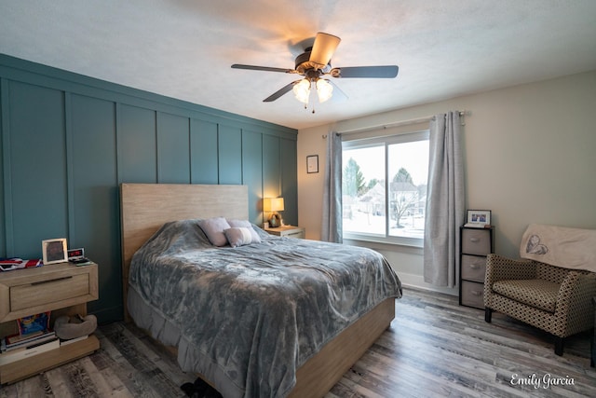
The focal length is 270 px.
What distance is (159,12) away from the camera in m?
1.79

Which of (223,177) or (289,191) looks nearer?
(223,177)

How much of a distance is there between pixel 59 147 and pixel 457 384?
13.0ft

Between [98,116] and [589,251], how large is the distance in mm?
5023

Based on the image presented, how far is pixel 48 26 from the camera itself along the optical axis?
193cm

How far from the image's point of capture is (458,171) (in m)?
3.42

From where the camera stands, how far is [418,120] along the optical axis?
3805 mm

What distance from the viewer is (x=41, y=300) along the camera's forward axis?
211 centimetres

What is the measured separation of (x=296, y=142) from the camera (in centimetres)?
524

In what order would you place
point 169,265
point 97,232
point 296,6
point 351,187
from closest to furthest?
point 296,6 < point 169,265 < point 97,232 < point 351,187

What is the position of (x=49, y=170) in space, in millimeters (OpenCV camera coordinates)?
(-2357, -274, 2564)

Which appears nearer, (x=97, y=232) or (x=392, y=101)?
(x=97, y=232)

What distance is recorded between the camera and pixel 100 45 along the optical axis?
2.18m

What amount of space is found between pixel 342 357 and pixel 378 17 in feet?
8.03

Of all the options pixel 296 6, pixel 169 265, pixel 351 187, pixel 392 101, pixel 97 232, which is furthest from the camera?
pixel 351 187

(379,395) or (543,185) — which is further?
(543,185)

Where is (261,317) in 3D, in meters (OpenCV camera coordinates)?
(-0.21, 0.66, 1.51)

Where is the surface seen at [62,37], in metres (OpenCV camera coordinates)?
(-1.80, -1.24, 2.07)

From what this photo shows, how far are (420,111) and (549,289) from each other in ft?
8.23

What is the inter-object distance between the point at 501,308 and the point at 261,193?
11.4ft

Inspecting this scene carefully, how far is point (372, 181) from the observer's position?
4434mm

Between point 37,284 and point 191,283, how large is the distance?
48.1 inches

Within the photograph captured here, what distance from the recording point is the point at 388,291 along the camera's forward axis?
104 inches
